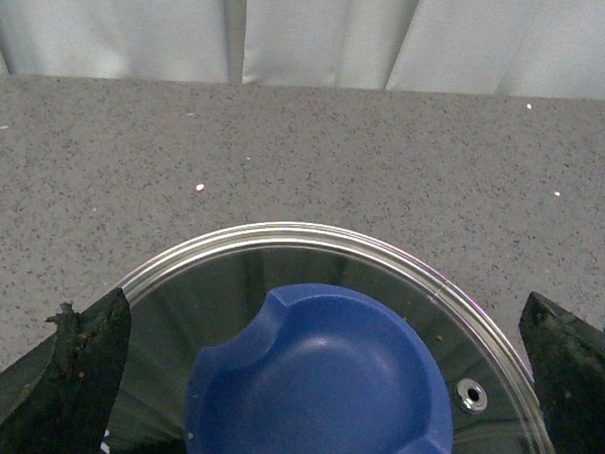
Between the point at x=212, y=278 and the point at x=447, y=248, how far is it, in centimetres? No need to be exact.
18
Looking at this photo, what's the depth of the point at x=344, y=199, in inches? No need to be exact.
13
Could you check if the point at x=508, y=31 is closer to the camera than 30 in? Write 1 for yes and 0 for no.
1
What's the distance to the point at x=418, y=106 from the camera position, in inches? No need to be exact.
16
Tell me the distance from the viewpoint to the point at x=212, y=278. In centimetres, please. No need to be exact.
18
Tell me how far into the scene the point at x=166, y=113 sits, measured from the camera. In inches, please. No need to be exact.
14
